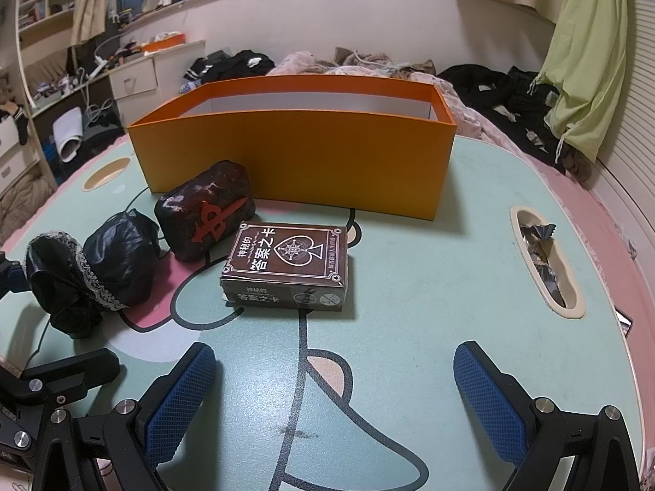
Prompt: gripper aperture needed for the brown card box at x=279, y=265?
A: 3 cm
B: 6 cm
Response: B

Prompt: How far do you reckon the brown card box at x=279, y=265 is from the orange box at x=366, y=138?
A: 4 cm
B: 9 cm
C: 39 cm
D: 19 cm
Response: B

Prompt: Find the depth of the brown card box at x=279, y=265.
A: 29 cm
B: 61 cm
C: 13 cm
Response: C

